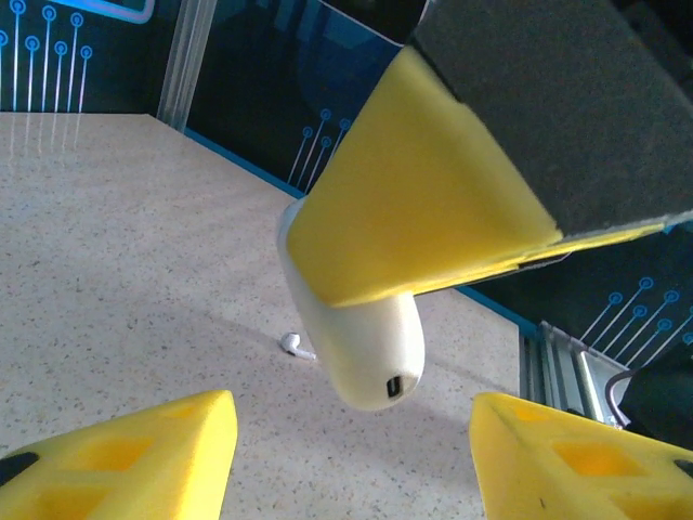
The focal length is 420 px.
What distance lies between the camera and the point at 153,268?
15.18 inches

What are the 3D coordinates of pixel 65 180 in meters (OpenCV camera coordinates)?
(-0.301, -0.085, 0.448)

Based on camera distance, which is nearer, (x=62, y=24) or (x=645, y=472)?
(x=645, y=472)

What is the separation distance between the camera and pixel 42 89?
557 millimetres

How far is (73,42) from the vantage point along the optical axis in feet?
1.839

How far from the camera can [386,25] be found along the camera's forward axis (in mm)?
138

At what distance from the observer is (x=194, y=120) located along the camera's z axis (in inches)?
30.38

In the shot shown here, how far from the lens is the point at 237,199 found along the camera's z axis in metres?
0.583

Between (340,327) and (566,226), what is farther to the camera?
(340,327)

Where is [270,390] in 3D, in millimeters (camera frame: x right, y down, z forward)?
(-58, 99, 319)

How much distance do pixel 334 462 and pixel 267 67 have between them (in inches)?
24.46

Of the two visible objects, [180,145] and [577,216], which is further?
[180,145]

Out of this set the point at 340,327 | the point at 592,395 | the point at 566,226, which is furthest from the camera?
the point at 592,395

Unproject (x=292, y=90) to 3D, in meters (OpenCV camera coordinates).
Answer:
(-0.088, -0.277, 0.689)

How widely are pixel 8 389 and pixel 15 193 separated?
23.9cm

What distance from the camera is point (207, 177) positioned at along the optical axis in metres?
0.605

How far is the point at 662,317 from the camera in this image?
1.929 ft

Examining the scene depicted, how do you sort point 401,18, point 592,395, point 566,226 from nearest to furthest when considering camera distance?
point 566,226 → point 401,18 → point 592,395

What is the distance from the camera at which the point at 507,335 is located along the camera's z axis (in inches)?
22.26

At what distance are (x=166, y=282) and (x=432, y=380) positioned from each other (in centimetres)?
26.7

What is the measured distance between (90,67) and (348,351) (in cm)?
70.3

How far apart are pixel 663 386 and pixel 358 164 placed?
35.5cm
